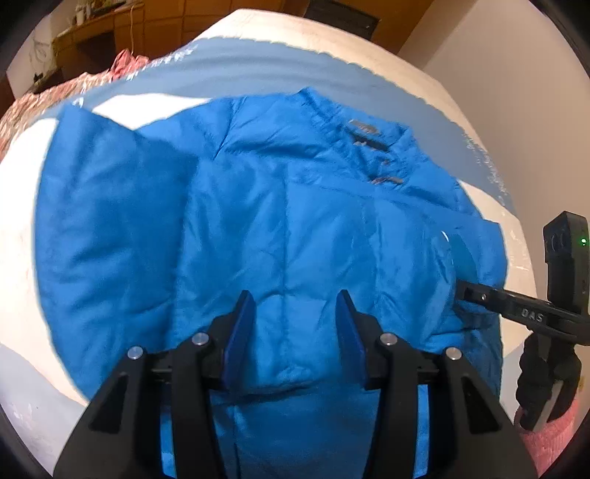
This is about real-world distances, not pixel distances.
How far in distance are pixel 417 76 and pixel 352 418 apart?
100.3 cm

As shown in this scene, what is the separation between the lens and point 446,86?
3.818 feet

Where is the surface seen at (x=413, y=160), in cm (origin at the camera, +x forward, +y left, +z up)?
(26.1, -15.9, 10.9)

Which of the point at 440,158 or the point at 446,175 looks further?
the point at 440,158

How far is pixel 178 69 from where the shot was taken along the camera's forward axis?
0.749 ft

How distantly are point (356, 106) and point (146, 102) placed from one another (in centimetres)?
30.4

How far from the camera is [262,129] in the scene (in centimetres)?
19.0

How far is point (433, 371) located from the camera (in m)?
0.06

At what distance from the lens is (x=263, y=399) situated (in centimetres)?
11.7

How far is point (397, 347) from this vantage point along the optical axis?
71mm

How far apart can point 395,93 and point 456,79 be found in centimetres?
147.6

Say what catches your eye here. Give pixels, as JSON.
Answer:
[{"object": "blue jacket", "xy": [280, 221]}, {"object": "bed", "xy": [23, 236]}]

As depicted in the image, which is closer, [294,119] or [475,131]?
[294,119]

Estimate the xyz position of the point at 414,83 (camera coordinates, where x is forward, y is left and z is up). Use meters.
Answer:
(0.520, -0.383, 0.508)

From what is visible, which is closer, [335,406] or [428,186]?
[335,406]

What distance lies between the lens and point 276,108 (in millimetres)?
204

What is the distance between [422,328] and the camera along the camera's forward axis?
0.14 meters

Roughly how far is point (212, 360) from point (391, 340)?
0.215 feet
